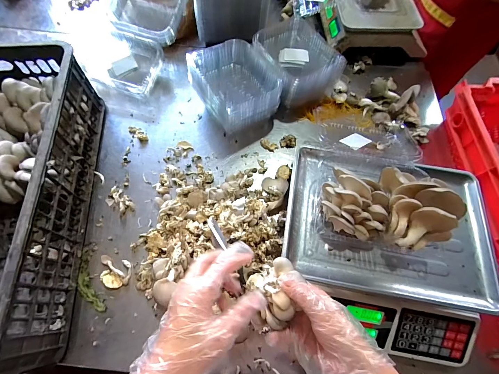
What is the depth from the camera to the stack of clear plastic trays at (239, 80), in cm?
61.0
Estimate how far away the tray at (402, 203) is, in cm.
39.6
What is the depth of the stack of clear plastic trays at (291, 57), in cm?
65.8
